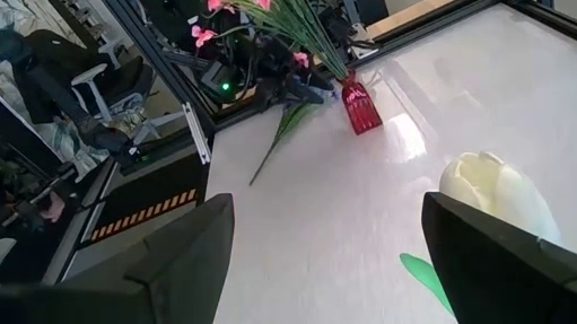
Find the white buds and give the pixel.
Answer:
(499, 196)

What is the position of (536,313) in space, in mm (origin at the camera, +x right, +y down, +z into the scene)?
(45, 28, 66)

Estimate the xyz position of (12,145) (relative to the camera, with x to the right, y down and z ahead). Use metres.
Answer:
(-1.852, -0.116, 2.495)

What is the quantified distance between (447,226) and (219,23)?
581 mm

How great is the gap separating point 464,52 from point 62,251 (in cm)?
272.4

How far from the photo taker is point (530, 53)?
60.6 centimetres

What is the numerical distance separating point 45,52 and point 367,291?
110.57 inches

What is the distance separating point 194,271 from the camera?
0.248 feet

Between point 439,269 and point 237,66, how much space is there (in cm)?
59.5

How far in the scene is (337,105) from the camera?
76.0 centimetres

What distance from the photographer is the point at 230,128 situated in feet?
2.955

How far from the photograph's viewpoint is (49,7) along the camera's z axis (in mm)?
3047

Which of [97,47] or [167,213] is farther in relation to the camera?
[97,47]

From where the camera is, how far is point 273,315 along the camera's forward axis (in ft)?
1.598

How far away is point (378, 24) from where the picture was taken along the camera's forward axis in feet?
3.047

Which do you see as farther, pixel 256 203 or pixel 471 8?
pixel 471 8

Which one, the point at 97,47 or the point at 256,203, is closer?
the point at 256,203

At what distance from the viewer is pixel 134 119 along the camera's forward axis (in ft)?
9.906
